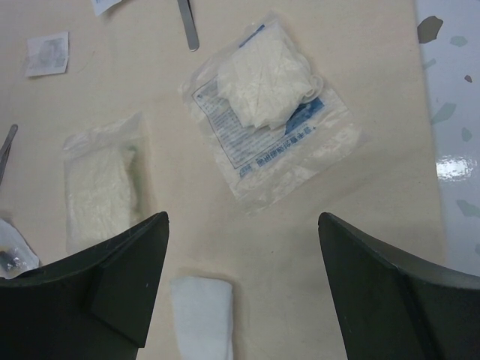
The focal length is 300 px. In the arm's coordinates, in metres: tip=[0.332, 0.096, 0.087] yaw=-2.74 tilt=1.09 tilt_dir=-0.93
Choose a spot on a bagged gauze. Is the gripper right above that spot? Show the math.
Bagged gauze: pixel (265, 79)
Going straight down, the gripper lands at: (283, 223)
Gap right in the picture: about -0.007 m
Gap up in the picture: about 0.105 m
Picture right, in the arm's axes = (cos(yaw), sin(yaw)) = (cos(-2.74), sin(-2.74)) = (-0.920, -0.391)
Picture up, in the arm's axes = (-sin(yaw), cos(yaw)) = (0.391, -0.920)
Move = gap right * picture right + gap up * picture up = -0.007 * (-0.920, -0.391) + 0.105 * (0.391, -0.920) = (0.047, -0.094) m
Goal = tip + move = (0.332, 0.096) + (0.047, -0.094) = (0.379, 0.002) m
Distance to move = sqrt(0.047^2 + (-0.094)^2) = 0.105 m
Lined up (within 0.02 m)? 0.105 >= 0.02, so no
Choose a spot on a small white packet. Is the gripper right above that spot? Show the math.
Small white packet: pixel (47, 55)
Going straight down, the gripper lands at: (283, 223)
Gap right in the picture: about -0.275 m
Gap up in the picture: about 0.196 m
Picture right, in the arm's axes = (cos(yaw), sin(yaw)) = (cos(-2.74), sin(-2.74)) = (-0.920, -0.391)
Picture up, in the arm's axes = (-sin(yaw), cos(yaw)) = (0.391, -0.920)
Move = gap right * picture right + gap up * picture up = -0.275 * (-0.920, -0.391) + 0.196 * (0.391, -0.920) = (0.330, -0.073) m
Goal = tip + move = (0.332, 0.096) + (0.330, -0.073) = (0.662, 0.023) m
Distance to move = sqrt(0.330^2 + (-0.073)^2) = 0.338 m
Lined up (within 0.02 m)? 0.338 >= 0.02, so no
